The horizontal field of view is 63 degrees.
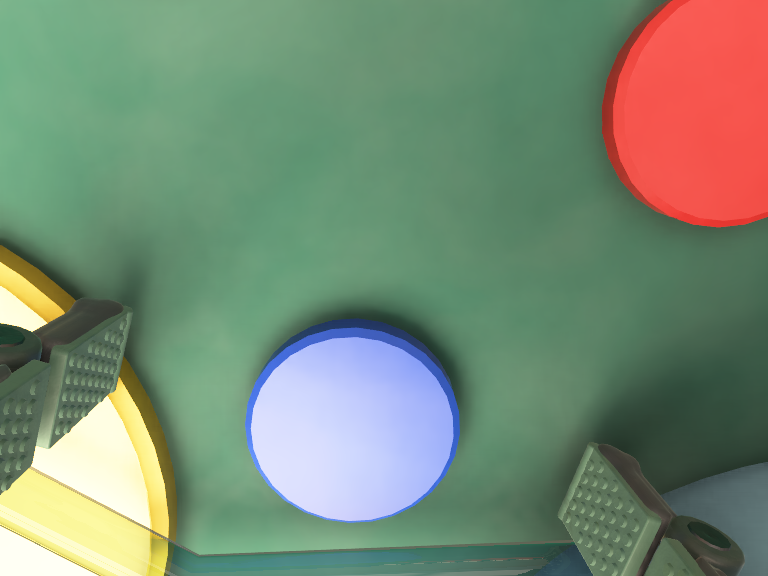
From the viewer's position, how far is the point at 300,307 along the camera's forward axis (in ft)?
0.571

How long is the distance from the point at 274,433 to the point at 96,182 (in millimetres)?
82

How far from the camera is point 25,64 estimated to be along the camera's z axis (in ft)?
0.515

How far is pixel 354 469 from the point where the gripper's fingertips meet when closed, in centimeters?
1.7

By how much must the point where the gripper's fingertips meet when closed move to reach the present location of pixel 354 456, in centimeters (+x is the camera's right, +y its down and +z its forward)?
(-0.2, 1.1, 0.6)

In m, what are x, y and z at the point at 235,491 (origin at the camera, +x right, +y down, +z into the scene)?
(-0.045, 0.061, 0.189)

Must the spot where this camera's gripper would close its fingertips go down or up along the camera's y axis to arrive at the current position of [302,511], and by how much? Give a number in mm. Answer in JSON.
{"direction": "down", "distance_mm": 32}

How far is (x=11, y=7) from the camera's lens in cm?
15.4

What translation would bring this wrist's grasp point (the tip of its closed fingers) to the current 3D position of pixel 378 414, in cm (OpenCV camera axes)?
(0.5, -0.1, 0.3)

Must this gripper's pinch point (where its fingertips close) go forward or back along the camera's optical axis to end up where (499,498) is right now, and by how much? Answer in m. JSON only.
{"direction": "forward", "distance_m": 0.022}

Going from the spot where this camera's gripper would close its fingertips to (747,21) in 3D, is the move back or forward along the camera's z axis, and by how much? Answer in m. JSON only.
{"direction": "back", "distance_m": 0.022}

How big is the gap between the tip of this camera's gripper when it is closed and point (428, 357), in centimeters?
2.5

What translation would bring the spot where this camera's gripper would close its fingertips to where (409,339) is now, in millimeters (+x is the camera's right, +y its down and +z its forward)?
(13, -22, 3)

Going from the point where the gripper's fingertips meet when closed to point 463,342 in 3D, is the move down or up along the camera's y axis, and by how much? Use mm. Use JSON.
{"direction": "up", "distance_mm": 21}

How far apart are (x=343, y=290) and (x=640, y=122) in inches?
3.41

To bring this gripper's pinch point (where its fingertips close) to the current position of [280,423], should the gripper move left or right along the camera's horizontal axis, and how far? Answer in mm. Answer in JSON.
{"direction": "left", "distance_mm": 22}

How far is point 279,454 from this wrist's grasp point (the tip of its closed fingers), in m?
0.026

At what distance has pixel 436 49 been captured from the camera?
157 millimetres

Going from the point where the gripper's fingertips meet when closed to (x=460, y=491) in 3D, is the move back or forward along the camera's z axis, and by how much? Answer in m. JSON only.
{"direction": "forward", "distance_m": 0.021}

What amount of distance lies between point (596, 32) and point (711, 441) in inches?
4.78
